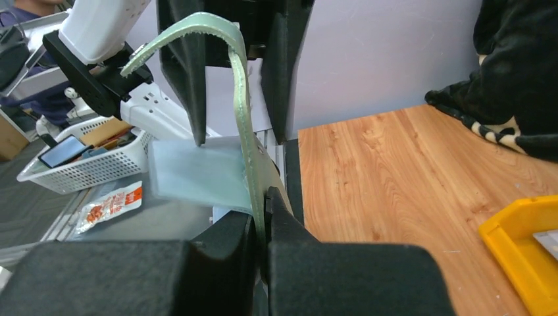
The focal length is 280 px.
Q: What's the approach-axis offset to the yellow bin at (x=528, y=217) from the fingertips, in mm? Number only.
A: 93
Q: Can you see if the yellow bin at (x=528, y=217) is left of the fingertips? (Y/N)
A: N
